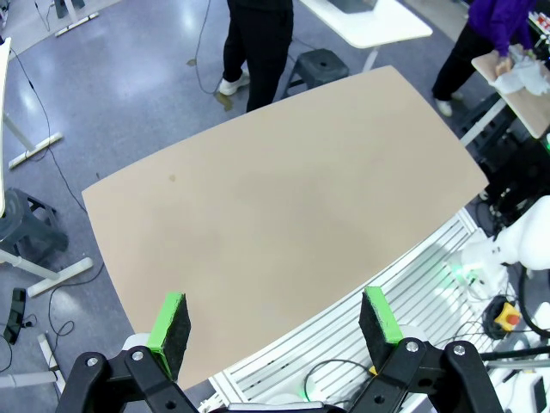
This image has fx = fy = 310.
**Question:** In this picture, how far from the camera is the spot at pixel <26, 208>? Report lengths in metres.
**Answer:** 1.245 metres

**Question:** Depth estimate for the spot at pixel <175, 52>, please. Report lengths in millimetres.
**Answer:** 2230 millimetres

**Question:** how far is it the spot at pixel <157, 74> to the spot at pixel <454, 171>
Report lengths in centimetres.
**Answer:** 212.8 centimetres

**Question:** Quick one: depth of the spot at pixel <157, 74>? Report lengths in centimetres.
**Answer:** 212.1 centimetres

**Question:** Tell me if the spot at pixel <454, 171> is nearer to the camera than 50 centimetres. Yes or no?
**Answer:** no

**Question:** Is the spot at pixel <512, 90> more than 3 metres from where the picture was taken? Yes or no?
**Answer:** no

